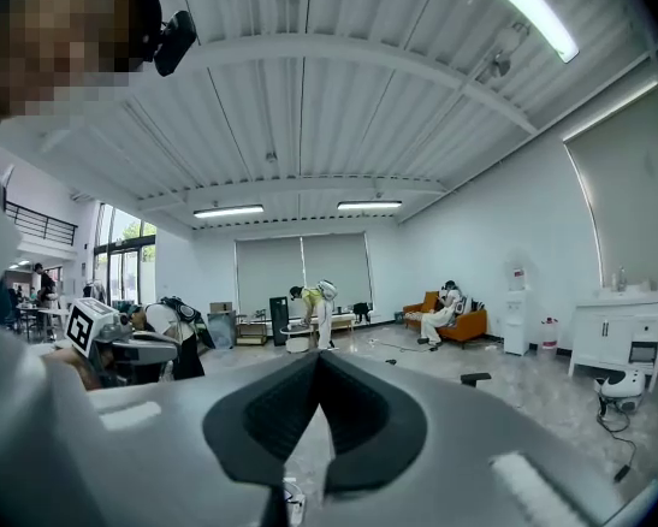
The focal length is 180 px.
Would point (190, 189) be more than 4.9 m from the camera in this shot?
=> Nope.
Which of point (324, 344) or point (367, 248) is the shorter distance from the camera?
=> Point (324, 344).
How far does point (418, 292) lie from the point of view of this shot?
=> 4.47 m.
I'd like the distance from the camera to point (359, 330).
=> 4.47 m.
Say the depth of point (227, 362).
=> 2.77 m.
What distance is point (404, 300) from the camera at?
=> 4.83 m.
